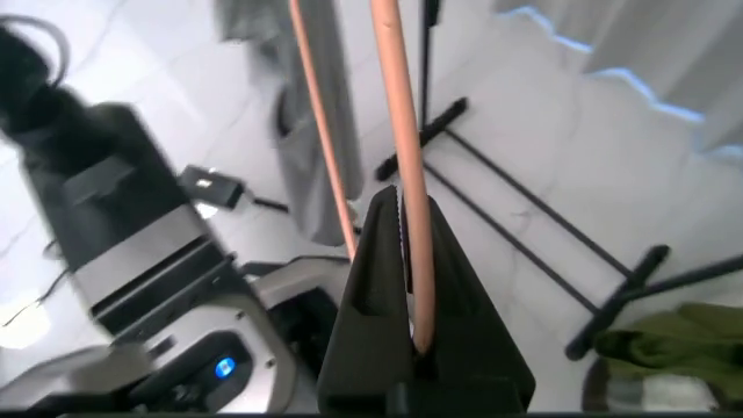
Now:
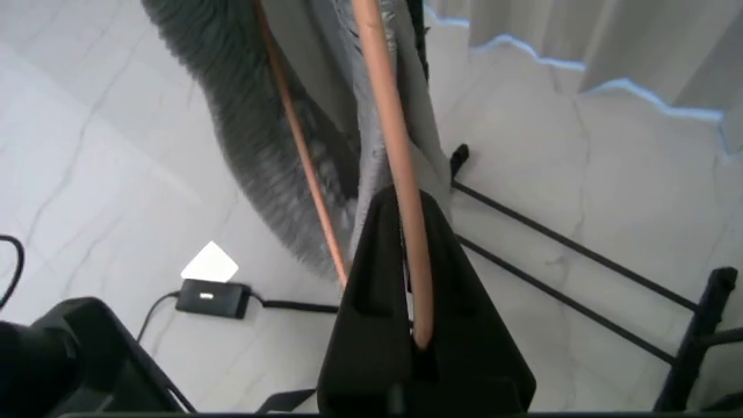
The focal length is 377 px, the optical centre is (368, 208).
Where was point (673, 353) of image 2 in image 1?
[598, 305]
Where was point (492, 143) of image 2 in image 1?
[491, 102]
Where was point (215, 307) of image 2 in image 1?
[210, 194]
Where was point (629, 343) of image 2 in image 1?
[564, 291]
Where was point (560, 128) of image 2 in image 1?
[555, 101]
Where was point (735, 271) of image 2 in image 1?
[668, 248]
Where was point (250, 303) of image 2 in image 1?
[241, 198]
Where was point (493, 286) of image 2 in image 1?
[463, 227]
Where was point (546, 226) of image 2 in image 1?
[519, 183]
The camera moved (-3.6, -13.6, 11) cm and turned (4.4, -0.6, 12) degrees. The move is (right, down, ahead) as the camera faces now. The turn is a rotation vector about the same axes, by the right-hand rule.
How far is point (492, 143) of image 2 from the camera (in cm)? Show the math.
Same point in image 1: (491, 102)
Lens distortion: small
Without the rotation = (491, 102) rotated by (-4.4, 0.6, -12) degrees = (471, 109)
Disparity in y = 109 - 143 = -34 px
Pixels from centre = 109 - 208 = -99 px
Depth = (focal length · move down - pixels from centre · move ahead) / disparity = (377 · (-13.6) - (-99) · 11) / (-34) = (-5127.2 - (-1089)) / (-34) = -4038.2 / (-34) = 118.8 cm
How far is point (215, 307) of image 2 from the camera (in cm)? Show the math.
Same point in image 1: (210, 194)
Lens distortion: small
Without the rotation = (210, 194) rotated by (-4.4, 0.6, -12) degrees = (218, 255)
Disparity in y = 255 - 307 = -52 px
Pixels from centre = 255 - 208 = 47 px
Depth = (focal length · move down - pixels from centre · move ahead) / disparity = (377 · (-13.6) - 47 · 11) / (-52) = (-5127.2 - 517) / (-52) = -5644.2 / (-52) = 108.5 cm
